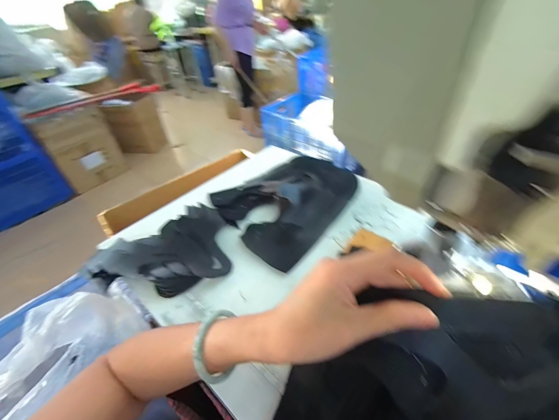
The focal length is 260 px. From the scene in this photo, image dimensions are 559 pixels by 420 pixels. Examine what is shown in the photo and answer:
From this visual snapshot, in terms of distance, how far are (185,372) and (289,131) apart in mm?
1681

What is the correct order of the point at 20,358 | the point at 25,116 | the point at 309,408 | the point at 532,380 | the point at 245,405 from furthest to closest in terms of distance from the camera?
the point at 25,116
the point at 20,358
the point at 245,405
the point at 309,408
the point at 532,380

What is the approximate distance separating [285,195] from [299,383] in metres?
0.342

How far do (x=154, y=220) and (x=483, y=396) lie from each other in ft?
2.086

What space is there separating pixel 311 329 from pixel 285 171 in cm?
52.0

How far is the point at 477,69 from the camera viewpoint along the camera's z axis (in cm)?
9.0

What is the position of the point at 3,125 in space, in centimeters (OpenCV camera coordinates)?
(-203.6, -62.1, 189.7)

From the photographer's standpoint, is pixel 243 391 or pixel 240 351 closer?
pixel 240 351

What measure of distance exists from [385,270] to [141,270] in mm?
399

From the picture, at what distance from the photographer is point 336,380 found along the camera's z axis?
0.283 m

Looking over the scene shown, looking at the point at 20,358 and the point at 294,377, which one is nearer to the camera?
the point at 294,377

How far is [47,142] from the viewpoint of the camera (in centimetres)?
214.2

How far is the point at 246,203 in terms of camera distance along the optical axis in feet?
1.958

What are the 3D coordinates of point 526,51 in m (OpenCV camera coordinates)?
(0.078, -0.050, 0.081)

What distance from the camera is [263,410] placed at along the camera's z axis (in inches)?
12.53

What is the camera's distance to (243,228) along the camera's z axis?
0.532 meters

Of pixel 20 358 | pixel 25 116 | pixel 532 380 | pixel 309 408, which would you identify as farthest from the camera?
pixel 25 116

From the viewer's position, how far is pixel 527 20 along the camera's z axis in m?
0.077

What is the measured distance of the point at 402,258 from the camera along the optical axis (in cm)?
17.6

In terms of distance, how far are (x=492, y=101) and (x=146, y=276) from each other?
0.463 meters

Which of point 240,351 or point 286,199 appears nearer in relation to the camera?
point 240,351

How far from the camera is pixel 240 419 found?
1.037 feet

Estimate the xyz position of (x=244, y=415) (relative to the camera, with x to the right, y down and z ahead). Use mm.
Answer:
(-43, 253, 317)
